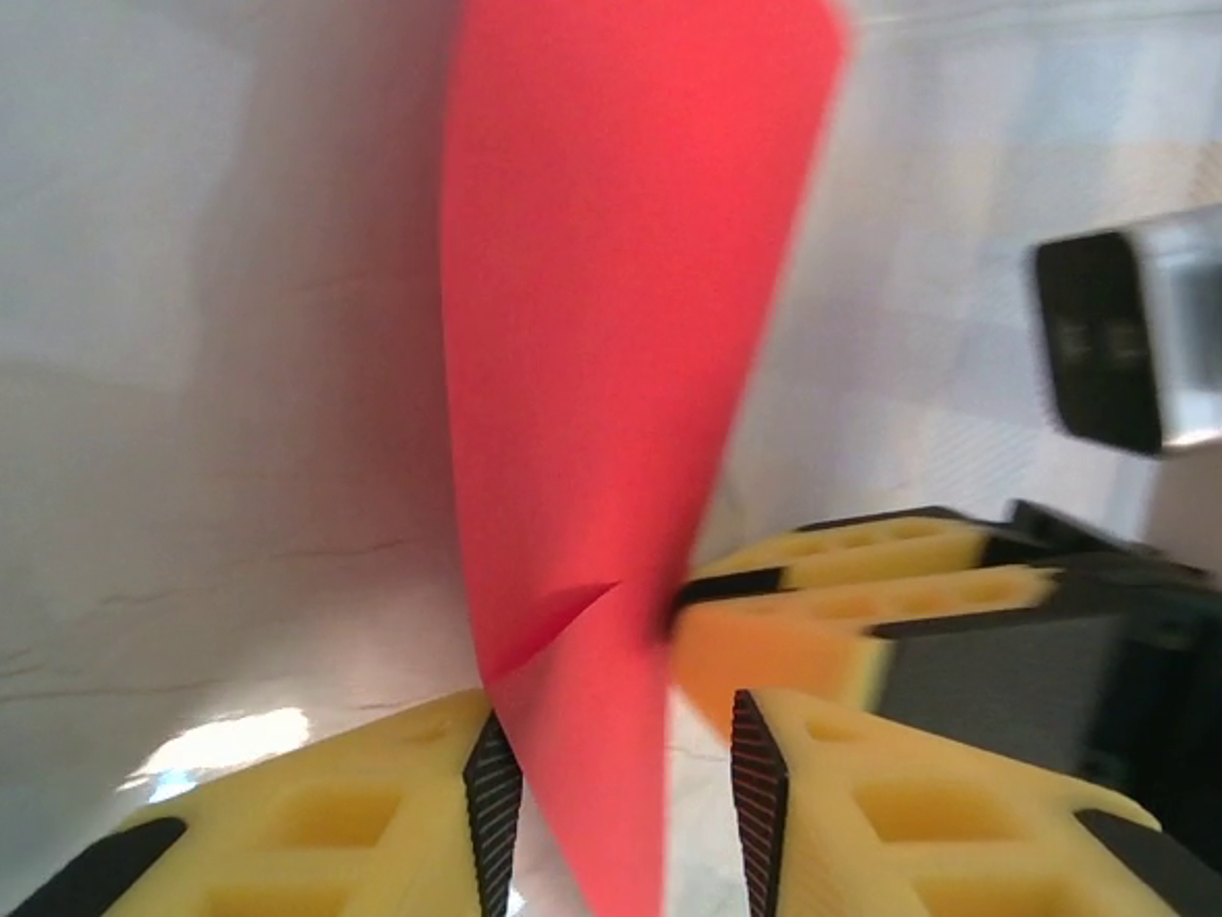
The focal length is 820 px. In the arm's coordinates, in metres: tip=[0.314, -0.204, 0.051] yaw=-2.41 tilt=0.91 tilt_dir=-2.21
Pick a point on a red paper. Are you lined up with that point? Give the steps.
Red paper: at (646, 65)
Going straight down, the gripper lands at: (419, 625)
Gap right in the image ≈ 0.045 m
Gap up in the image ≈ 0.076 m
Image right, in the arm's axes = (cos(yaw), sin(yaw)) = (cos(-2.41), sin(-2.41)) = (-0.744, -0.668)
Image up, in the arm's axes = (-sin(yaw), cos(yaw)) = (0.668, -0.744)
Move = gap right × image right + gap up × image up = 0.045 × (-0.744, -0.668) + 0.076 × (0.668, -0.744) = (0.017, -0.087) m
New position = tip + move = (0.314, -0.204) + (0.017, -0.087) = (0.331, -0.291) m
Distance to move = √(0.017² + (-0.087)²) = 0.089 m
Lined up (within 0.02 m)? 0.089 ≥ 0.02, so no
